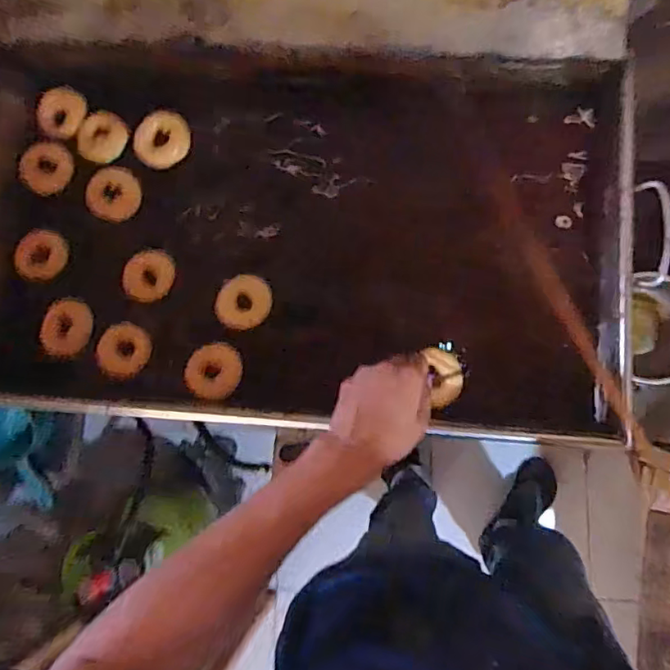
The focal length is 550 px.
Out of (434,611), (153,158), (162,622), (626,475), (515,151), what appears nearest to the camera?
(162,622)

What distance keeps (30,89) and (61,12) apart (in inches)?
4.46

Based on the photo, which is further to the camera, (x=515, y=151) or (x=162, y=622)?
(x=515, y=151)

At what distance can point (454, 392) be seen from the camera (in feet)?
2.347

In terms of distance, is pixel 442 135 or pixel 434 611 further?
pixel 442 135

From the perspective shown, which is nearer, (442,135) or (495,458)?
(442,135)

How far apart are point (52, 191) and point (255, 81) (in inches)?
12.95

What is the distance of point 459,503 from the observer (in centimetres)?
148.6

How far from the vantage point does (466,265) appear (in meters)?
0.767

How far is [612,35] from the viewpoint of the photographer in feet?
1.997

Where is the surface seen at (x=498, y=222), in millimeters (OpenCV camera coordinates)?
(231, -159, 741)

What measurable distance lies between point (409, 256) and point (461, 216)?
9.3 centimetres

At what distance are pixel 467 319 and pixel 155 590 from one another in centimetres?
50.6

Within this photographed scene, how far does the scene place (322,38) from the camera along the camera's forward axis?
0.691 m

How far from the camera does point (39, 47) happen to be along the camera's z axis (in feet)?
2.489

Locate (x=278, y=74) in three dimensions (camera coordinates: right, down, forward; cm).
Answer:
(-7.3, -34.9, 71.7)

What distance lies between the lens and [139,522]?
1305mm

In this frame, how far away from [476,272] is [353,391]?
30.6cm

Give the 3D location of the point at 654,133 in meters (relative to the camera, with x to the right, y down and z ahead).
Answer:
(0.565, -0.353, 0.888)

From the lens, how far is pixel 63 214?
813mm

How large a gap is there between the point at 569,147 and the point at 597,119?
0.060 m

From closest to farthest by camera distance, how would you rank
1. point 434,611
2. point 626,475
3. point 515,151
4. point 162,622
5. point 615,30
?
point 162,622
point 434,611
point 615,30
point 515,151
point 626,475

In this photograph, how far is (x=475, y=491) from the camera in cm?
146.6
